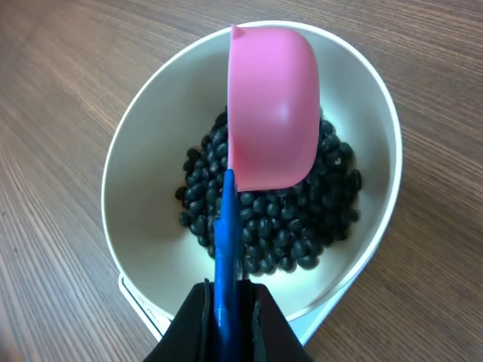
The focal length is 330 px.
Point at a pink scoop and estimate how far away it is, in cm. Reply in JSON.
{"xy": [274, 91], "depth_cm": 12.4}
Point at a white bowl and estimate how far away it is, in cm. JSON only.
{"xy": [162, 260], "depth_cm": 20.4}
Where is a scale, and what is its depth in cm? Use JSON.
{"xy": [306, 325], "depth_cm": 20.6}
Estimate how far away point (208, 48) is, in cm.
20.4
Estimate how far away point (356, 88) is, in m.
0.165
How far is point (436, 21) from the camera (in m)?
0.246
